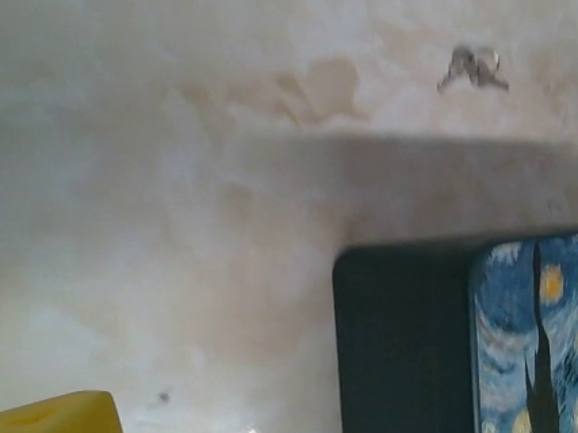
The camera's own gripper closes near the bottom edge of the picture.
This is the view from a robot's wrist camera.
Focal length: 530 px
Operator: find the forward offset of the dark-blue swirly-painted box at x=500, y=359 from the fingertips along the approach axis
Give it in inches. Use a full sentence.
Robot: The approach depth from the fingertips to the dark-blue swirly-painted box at x=500, y=359 is about 2.3 in.
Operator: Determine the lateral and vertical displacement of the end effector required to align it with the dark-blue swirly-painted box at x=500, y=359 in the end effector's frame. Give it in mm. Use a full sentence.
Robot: The in-plane displacement from the gripper axis to the dark-blue swirly-painted box at x=500, y=359 amounts to 38 mm right and 34 mm down.
